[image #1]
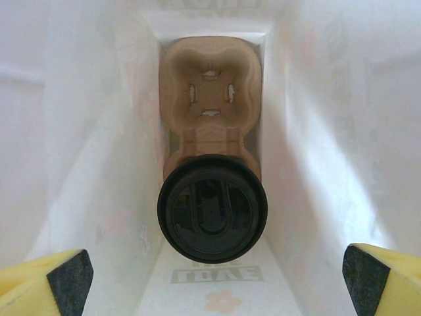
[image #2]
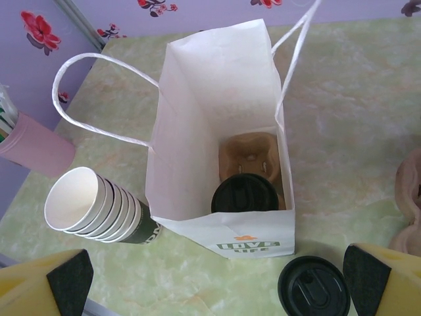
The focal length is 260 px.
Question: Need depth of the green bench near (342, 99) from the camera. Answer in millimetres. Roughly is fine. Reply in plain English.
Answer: Relative to the camera, the green bench near (342, 99) sits at a depth of 492 mm.

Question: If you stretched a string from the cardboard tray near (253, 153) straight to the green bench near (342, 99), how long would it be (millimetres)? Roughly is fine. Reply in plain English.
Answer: In the real scene, the cardboard tray near (253, 153) and the green bench near (342, 99) are separated by 203 mm, point to point.

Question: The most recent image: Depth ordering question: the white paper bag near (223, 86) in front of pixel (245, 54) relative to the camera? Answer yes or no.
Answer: no

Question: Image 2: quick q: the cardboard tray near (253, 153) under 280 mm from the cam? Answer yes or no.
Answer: no

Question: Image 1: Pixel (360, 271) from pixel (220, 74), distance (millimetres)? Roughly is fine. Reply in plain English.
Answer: The Euclidean distance from pixel (360, 271) to pixel (220, 74) measures 249 mm.

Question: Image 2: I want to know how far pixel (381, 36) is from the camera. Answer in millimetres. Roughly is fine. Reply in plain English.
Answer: Seen from the camera, pixel (381, 36) lies at a depth of 525 mm.

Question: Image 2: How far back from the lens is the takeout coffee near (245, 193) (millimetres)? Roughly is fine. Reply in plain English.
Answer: Seen from the camera, the takeout coffee near (245, 193) lies at a depth of 330 mm.

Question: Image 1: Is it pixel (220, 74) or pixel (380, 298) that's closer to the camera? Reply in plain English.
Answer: For pixel (220, 74) versus pixel (380, 298), closer to the camera is pixel (380, 298).

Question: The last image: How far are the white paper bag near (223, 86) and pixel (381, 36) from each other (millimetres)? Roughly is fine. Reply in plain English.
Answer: Between the white paper bag near (223, 86) and pixel (381, 36), the distance is 403 mm.

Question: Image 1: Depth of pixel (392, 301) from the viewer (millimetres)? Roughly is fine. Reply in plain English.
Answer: The camera is separated from pixel (392, 301) by 70 mm.

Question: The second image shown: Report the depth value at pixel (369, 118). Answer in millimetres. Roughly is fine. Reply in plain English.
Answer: The picture puts pixel (369, 118) at a depth of 458 mm.

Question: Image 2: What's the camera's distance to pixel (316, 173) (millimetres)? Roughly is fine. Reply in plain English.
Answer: From the lens, pixel (316, 173) is about 445 mm away.

